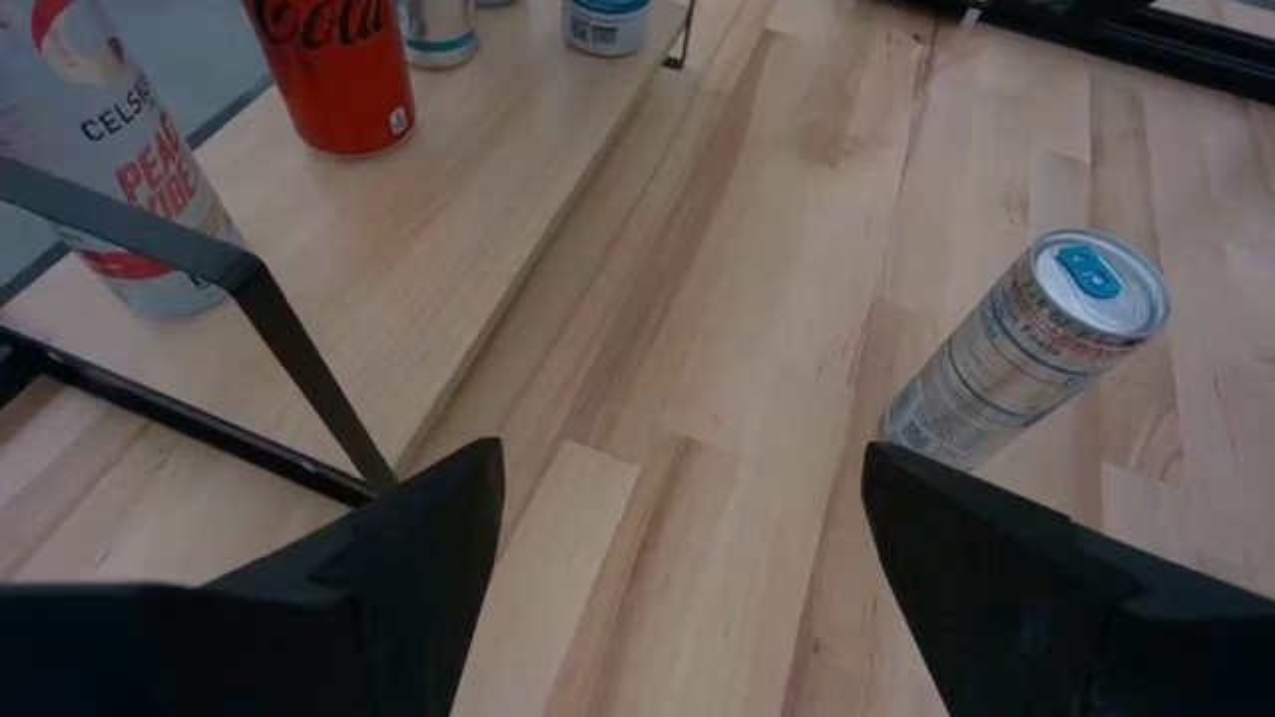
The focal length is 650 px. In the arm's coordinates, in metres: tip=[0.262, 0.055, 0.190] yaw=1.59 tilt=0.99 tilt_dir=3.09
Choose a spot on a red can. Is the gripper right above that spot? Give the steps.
Red can: pixel (329, 38)
Where the gripper would land: (621, 695)
Error right in the image ~ -0.148 m
Error up in the image ~ 0.248 m
Image right, in the arm's axes = (cos(yaw), sin(yaw)) = (cos(1.59), sin(1.59)) = (-0.019, 1.000)
Image up, in the arm's axes = (-sin(yaw), cos(yaw)) = (-1.000, -0.019)
Move = error right * image right + error up * image up = -0.148 * (-0.019, 1.000) + 0.248 * (-1.000, -0.019) = (-0.245, -0.153) m
Goal = tip + move = (0.262, 0.055) + (-0.245, -0.153) = (0.017, -0.098) m
Length of the move = sqrt((-0.245)**2 + (-0.153)**2) = 0.289 m
Lined up (within 0.02 m)? 0.289 >= 0.02, so no
